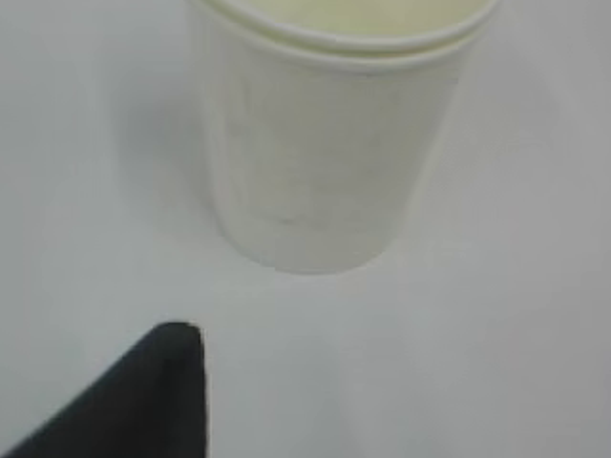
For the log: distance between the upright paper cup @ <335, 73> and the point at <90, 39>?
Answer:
5.5 inches
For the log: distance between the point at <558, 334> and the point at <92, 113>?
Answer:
5.7 inches
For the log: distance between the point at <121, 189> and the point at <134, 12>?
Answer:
3.1 inches
